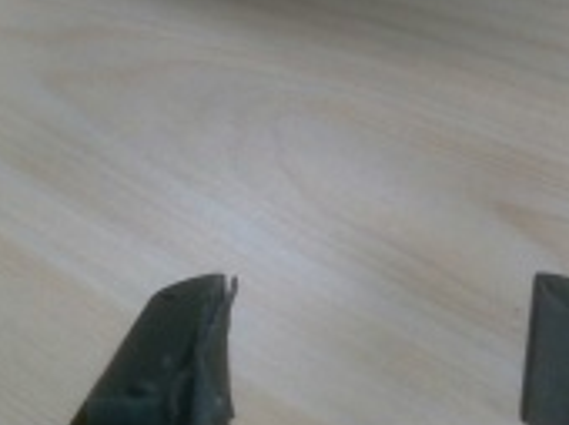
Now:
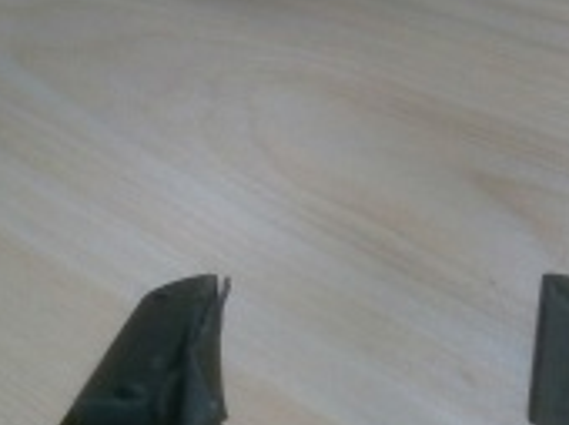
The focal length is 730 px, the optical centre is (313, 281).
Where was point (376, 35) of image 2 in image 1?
[400, 66]
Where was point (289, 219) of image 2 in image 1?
[316, 246]
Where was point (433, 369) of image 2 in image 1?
[459, 396]
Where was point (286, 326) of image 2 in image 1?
[314, 351]
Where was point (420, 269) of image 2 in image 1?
[445, 297]
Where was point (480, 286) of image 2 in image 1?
[504, 314]
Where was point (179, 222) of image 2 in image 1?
[207, 248]
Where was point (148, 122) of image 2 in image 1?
[177, 149]
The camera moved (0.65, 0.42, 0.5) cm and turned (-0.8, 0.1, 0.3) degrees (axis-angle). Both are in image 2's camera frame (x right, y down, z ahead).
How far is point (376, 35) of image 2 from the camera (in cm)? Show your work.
In image 1: (400, 66)
Lens distortion: small
Without the rotation = (400, 66) rotated by (0.8, -0.1, -0.3) degrees = (398, 54)
Parallax in x = 398 - 376 = 22 px
Pixels from centre = 398 - 313 = 85 px
Depth = (focal length * move right - pixels from centre * move ahead) / parallax = (730 * 0.65 - 85 * 0.5) / 22 = (474.5 - 42.5) / 22 = 432 / 22 = 19.6 cm
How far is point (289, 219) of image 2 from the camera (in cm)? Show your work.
In image 1: (316, 246)
Lens distortion: small
Without the rotation = (316, 246) rotated by (0.8, -0.1, -0.3) degrees = (315, 236)
Parallax in x = 315 - 289 = 26 px
Pixels from centre = 315 - 313 = 2 px
Depth = (focal length * move right - pixels from centre * move ahead) / parallax = (730 * 0.65 - 2 * 0.5) / 26 = (474.5 - 1) / 26 = 473.5 / 26 = 18.2 cm
